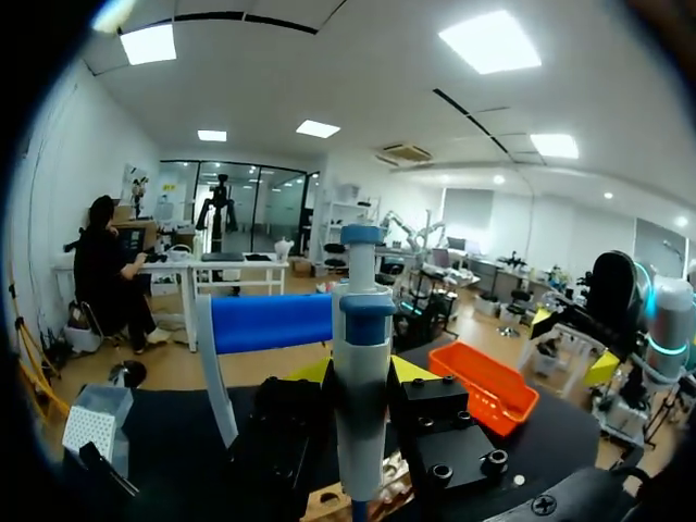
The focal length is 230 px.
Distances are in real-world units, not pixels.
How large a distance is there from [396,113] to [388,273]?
6.698ft

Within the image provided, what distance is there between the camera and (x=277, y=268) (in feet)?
5.523

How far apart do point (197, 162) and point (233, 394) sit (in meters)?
5.914

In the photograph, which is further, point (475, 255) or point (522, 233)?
point (475, 255)

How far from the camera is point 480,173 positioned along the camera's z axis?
12.390 ft

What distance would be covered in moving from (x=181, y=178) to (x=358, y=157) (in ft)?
14.101

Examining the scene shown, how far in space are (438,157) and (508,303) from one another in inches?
115.73

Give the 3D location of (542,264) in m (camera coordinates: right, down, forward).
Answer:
(3.924, -0.157, 3.817)

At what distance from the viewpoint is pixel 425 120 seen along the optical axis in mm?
2421

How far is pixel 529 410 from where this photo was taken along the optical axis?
0.329 m

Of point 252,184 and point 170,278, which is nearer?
point 170,278

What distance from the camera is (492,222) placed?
4.958 metres

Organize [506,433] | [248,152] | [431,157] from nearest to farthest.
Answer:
[506,433]
[431,157]
[248,152]

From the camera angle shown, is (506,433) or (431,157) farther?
(431,157)

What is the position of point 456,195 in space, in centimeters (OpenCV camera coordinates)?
(272.3, -215.9, 583.3)

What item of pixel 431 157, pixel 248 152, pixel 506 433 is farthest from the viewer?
pixel 248 152

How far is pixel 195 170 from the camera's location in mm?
4098

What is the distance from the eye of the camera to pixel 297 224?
5.869m

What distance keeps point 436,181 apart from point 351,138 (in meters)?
2.854

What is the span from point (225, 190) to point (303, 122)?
1.559 m

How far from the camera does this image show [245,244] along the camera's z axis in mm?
5281

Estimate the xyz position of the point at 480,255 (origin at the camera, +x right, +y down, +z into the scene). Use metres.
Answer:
(3.026, -0.428, 5.218)

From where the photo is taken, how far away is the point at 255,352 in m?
1.706
